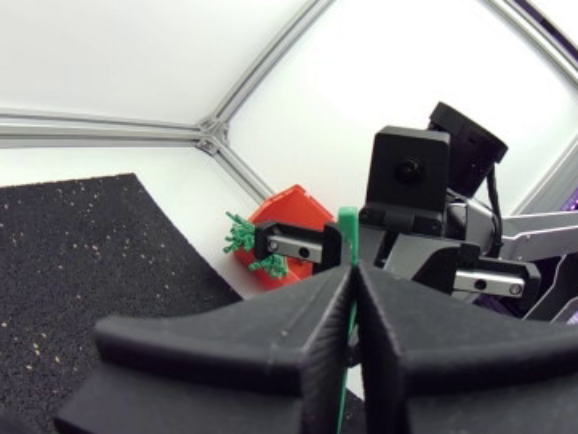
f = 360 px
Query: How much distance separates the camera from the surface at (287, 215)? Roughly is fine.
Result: The surface at (287, 215) sits 78 cm from the camera.
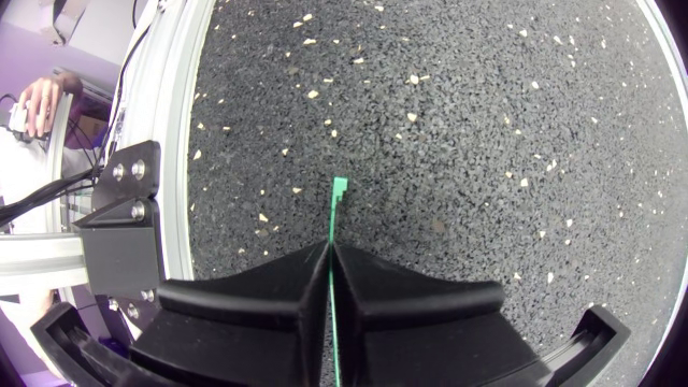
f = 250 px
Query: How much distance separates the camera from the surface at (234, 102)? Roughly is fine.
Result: The surface at (234, 102) sits 15 cm from the camera.
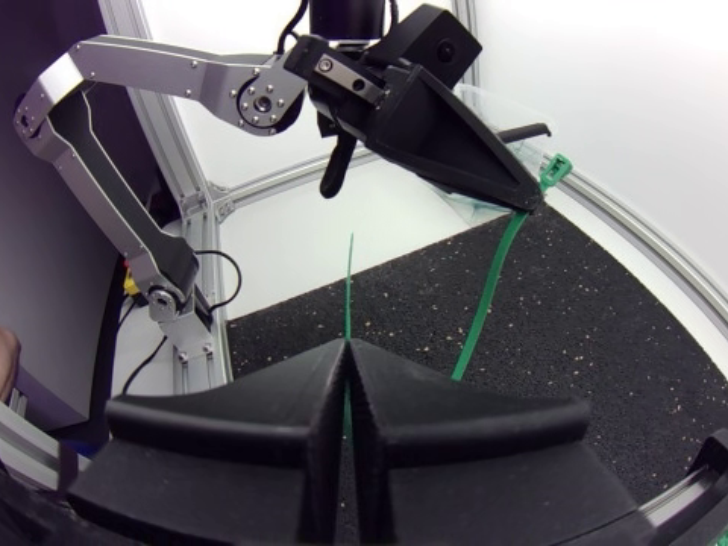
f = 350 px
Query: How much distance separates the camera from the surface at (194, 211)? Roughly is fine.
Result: The surface at (194, 211) sits 69 cm from the camera.
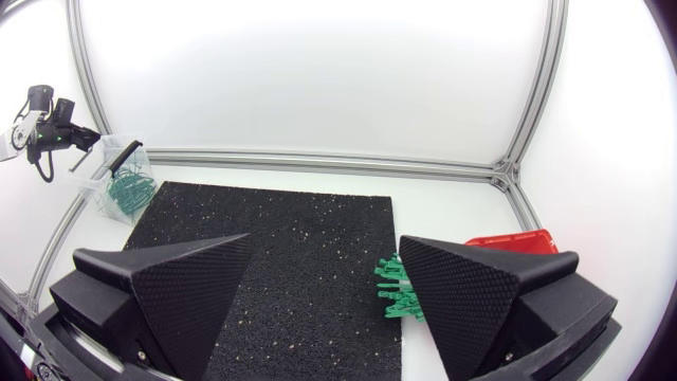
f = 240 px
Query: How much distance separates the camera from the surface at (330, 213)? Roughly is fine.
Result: The surface at (330, 213) sits 49 cm from the camera.
